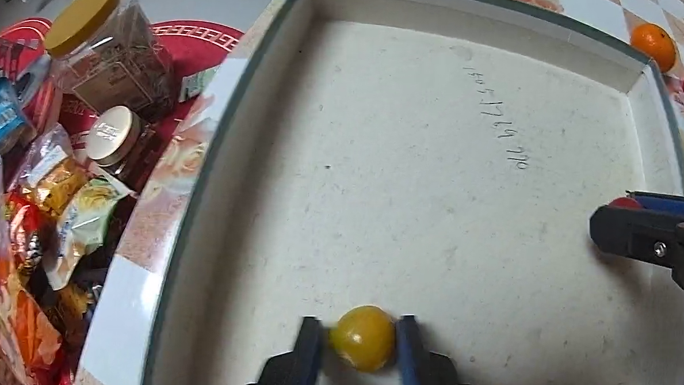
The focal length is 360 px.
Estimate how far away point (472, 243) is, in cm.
13.9
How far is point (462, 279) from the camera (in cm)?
13.4
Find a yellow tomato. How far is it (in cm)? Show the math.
Location: (363, 334)
Edges: (341, 317), (390, 356)
Apparent size = sqrt((390 - 341)^2 + (356 - 317)^2) = 63 px
Real size ≈ 2.1 cm
Distance from the camera = focal length * real size / apparent size = 360 * 2.1 / 63 = 12.0 cm
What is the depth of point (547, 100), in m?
0.160
